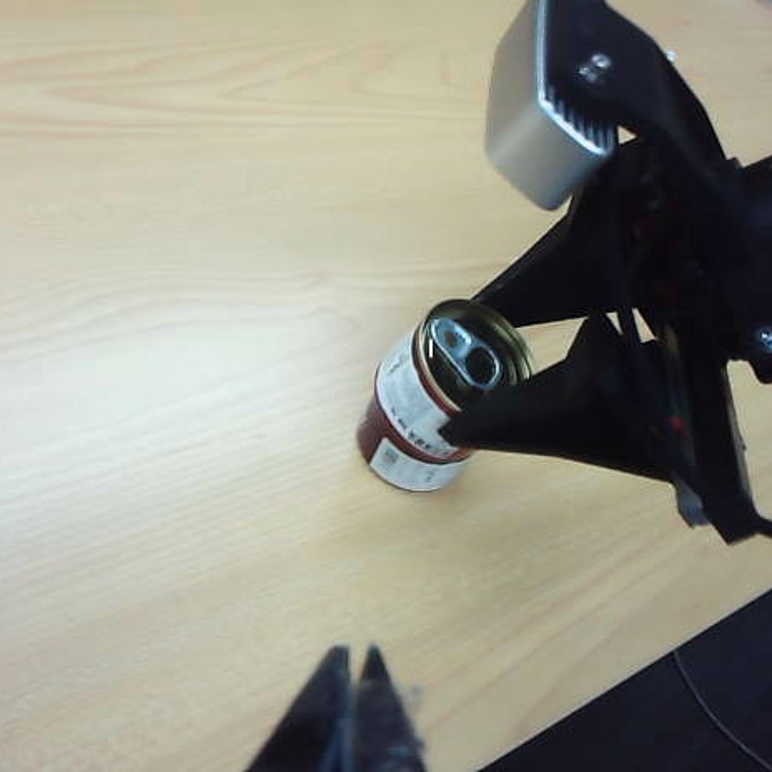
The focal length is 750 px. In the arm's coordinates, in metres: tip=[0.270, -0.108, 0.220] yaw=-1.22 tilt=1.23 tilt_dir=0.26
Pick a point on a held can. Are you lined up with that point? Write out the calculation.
Held can: at (465, 350)
Spot straight below the gripper: below the image
Error right in the image ~ 0.055 m
Error up in the image ~ 0.171 m
Image right, in the arm's axes = (cos(yaw), sin(yaw)) = (cos(-1.22), sin(-1.22)) = (0.344, -0.939)
Image up, in the arm's axes = (-sin(yaw), cos(yaw)) = (0.939, 0.344)
Move = error right * image right + error up * image up = 0.055 * (0.344, -0.939) + 0.171 * (0.939, 0.344) = (0.179, 0.007) m
New position = tip + move = (0.270, -0.108) + (0.179, 0.007) = (0.449, -0.101) m
Distance to move = sqrt(0.179**2 + 0.007**2) = 0.179 m
Lined up (within 0.02 m)? 0.179 >= 0.02, so no
